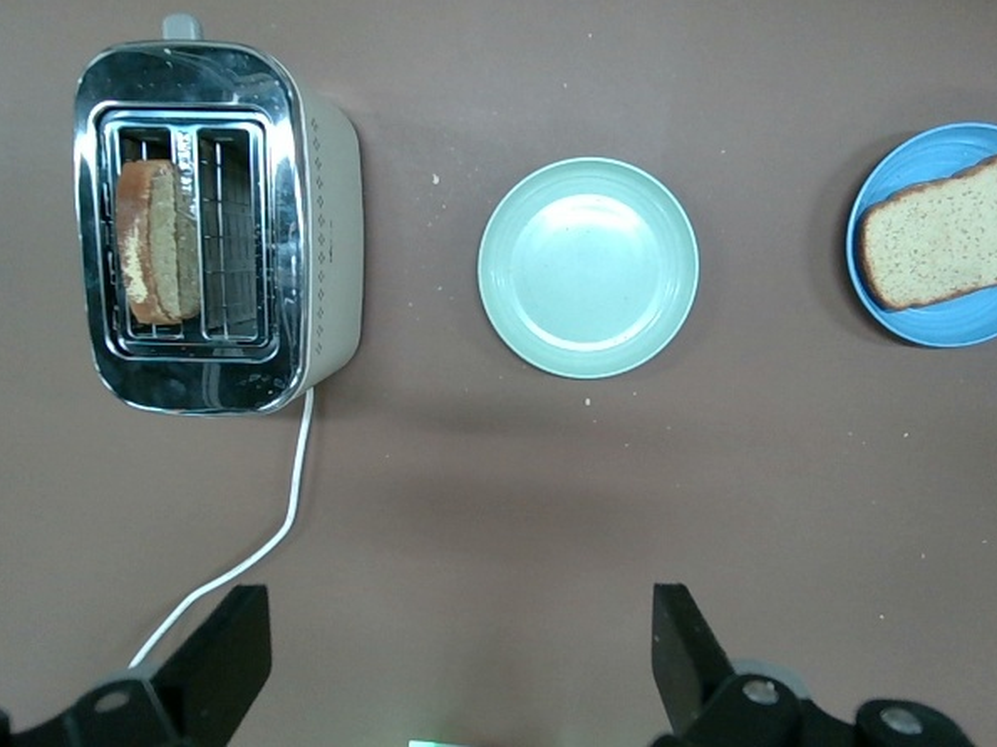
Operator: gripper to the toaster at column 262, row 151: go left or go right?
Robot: left
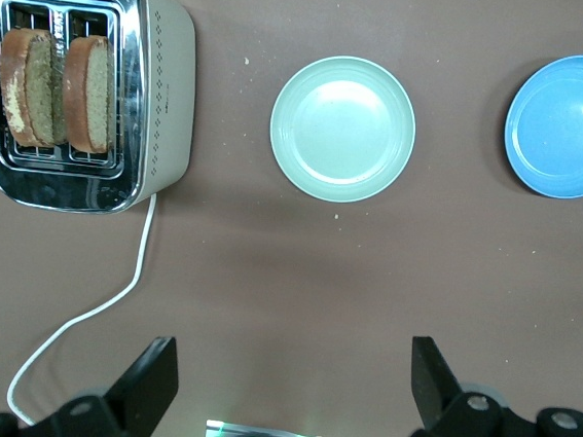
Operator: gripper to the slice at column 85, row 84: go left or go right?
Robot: left
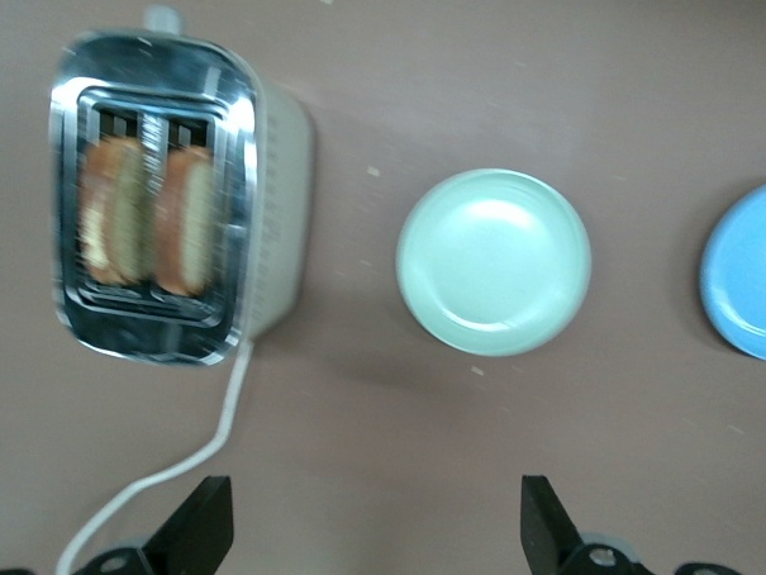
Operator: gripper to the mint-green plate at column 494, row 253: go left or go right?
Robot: right
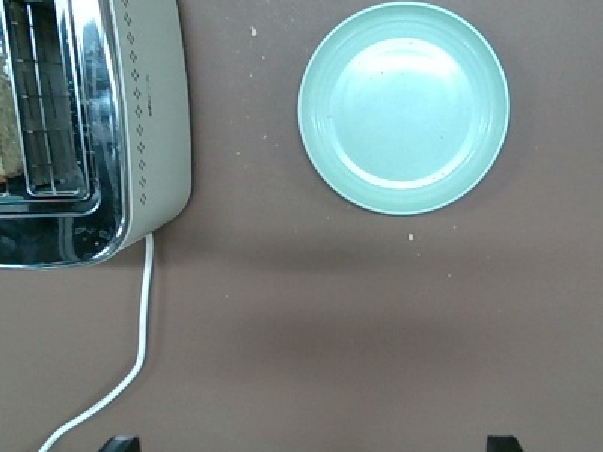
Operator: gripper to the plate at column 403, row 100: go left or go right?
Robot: right
